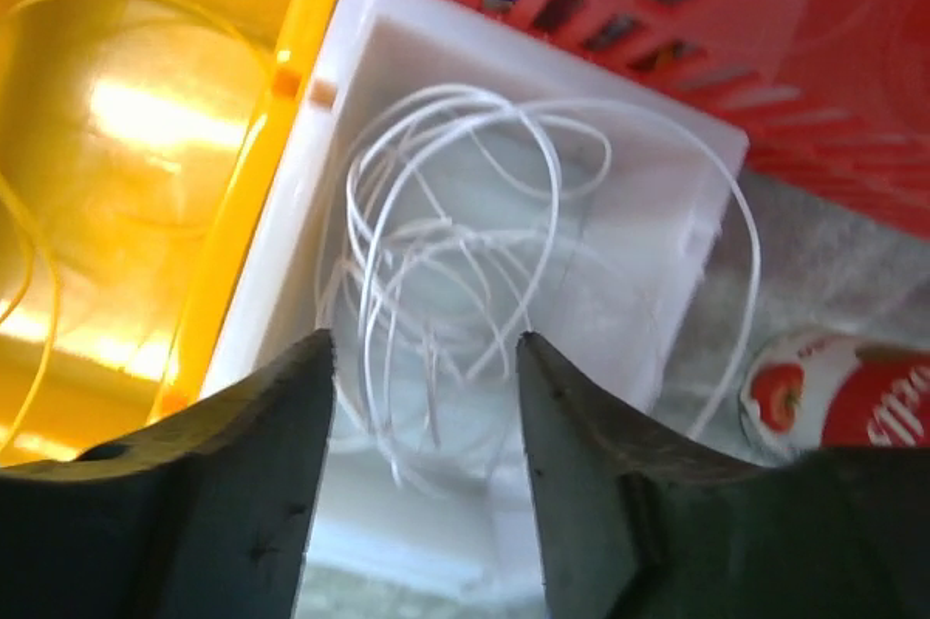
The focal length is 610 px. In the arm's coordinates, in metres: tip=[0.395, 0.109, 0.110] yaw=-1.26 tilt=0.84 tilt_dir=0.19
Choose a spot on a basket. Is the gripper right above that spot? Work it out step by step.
Basket: pixel (777, 17)
Where the gripper would land: (405, 310)
Offset right in the image ≈ 0.062 m
Offset up in the image ≈ 0.067 m
Image right, in the arm's axes = (cos(yaw), sin(yaw)) = (cos(-1.26), sin(-1.26)) = (0.306, -0.952)
Image up, in the arm's axes = (-sin(yaw), cos(yaw)) = (0.952, 0.306)
Move = offset right × image right + offset up × image up = 0.062 × (0.306, -0.952) + 0.067 × (0.952, 0.306) = (0.083, -0.039) m
Goal = tip + move = (0.395, 0.109) + (0.083, -0.039) = (0.478, 0.070) m
Length of the move = √(0.083² + (-0.039)²) = 0.092 m
Lined up (within 0.02 m)? 0.092 ≥ 0.02, so no
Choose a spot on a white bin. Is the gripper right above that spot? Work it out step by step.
White bin: pixel (398, 41)
Where the gripper would land: (405, 310)
Offset right in the image ≈ -0.006 m
Offset up in the image ≈ 0.080 m
Image right, in the arm's axes = (cos(yaw), sin(yaw)) = (cos(-1.26), sin(-1.26)) = (0.306, -0.952)
Image up, in the arm's axes = (-sin(yaw), cos(yaw)) = (0.952, 0.306)
Move = offset right × image right + offset up × image up = -0.006 × (0.306, -0.952) + 0.080 × (0.952, 0.306) = (0.074, 0.030) m
Goal = tip + move = (0.395, 0.109) + (0.074, 0.030) = (0.469, 0.139) m
Length of the move = √(0.074² + 0.030²) = 0.080 m
Lined up (within 0.02 m)? 0.080 ≥ 0.02, so no
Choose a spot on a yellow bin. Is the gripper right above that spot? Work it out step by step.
Yellow bin: pixel (113, 102)
Where the gripper would land: (405, 310)
Offset right in the image ≈ -0.106 m
Offset up in the image ≈ 0.077 m
Image right, in the arm's axes = (cos(yaw), sin(yaw)) = (cos(-1.26), sin(-1.26)) = (0.306, -0.952)
Image up, in the arm's axes = (-sin(yaw), cos(yaw)) = (0.952, 0.306)
Move = offset right × image right + offset up × image up = -0.106 × (0.306, -0.952) + 0.077 × (0.952, 0.306) = (0.041, 0.124) m
Goal = tip + move = (0.395, 0.109) + (0.041, 0.124) = (0.436, 0.233) m
Length of the move = √(0.041² + 0.124²) = 0.131 m
Lined up (within 0.02 m)? 0.131 ≥ 0.02, so no
